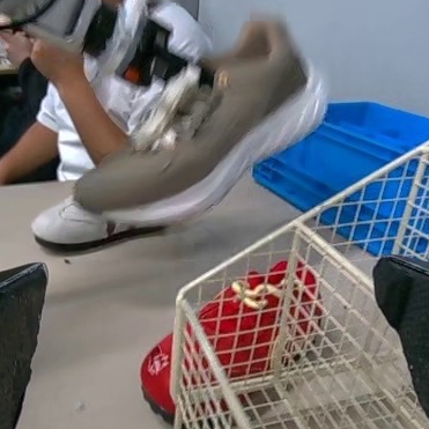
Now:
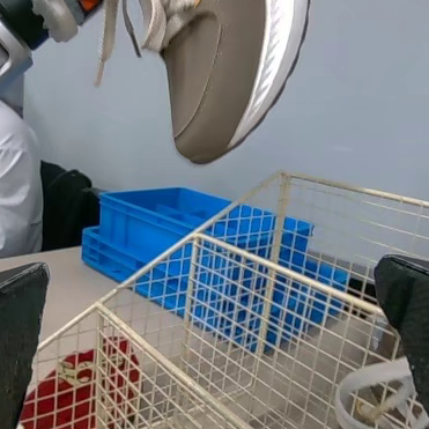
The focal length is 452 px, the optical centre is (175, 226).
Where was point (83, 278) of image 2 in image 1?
[254, 195]
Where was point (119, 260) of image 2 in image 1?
[296, 180]
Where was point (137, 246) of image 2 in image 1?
[317, 166]
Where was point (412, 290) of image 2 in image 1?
on the gripper
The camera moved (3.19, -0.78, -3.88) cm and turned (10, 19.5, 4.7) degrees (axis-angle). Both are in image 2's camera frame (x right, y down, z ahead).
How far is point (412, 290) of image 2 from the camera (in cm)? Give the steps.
In image 1: it moves with the camera, so can't triangulate
Depth by eye ≈ 8.8 cm
